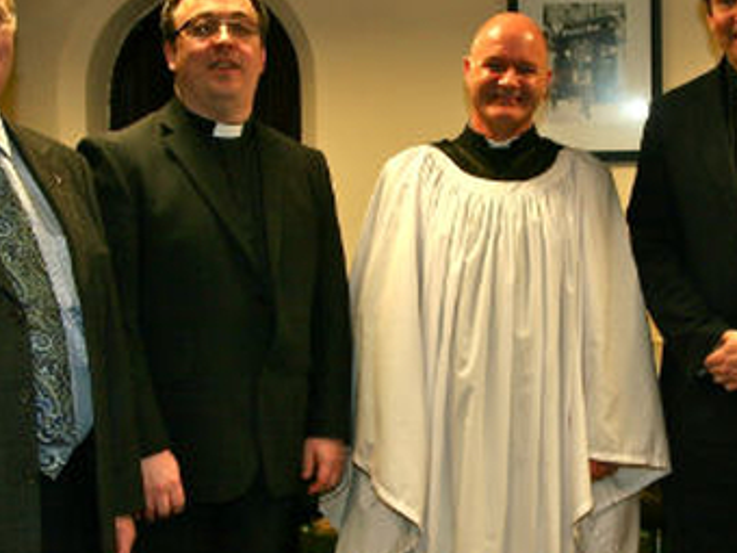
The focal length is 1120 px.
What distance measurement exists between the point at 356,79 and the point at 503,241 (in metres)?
2.38

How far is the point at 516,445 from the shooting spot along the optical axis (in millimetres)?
2421

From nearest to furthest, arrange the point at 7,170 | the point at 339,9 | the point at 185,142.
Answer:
1. the point at 7,170
2. the point at 185,142
3. the point at 339,9

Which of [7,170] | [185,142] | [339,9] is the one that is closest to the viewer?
[7,170]

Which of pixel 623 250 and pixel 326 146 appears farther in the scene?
pixel 326 146

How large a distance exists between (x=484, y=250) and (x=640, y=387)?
452mm

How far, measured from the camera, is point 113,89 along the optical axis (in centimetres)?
515

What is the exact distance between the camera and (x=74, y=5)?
4852mm

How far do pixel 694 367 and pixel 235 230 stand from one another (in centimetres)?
96

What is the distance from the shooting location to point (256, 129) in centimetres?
233

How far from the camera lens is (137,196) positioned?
7.13 feet

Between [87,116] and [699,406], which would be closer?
[699,406]

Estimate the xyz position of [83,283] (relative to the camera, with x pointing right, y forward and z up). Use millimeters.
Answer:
(-444, 1808, -11)

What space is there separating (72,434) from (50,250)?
29 cm

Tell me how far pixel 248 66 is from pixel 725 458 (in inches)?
49.0

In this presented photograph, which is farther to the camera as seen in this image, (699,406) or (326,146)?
(326,146)

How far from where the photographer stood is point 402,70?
182 inches

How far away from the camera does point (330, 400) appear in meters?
2.30

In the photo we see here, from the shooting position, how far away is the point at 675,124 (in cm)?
240

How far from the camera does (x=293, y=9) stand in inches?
185

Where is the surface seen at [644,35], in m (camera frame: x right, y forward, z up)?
(1.09, 4.38, 0.95)

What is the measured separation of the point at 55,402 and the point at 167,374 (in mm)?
425

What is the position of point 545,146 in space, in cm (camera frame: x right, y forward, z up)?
(40, 254, 30)
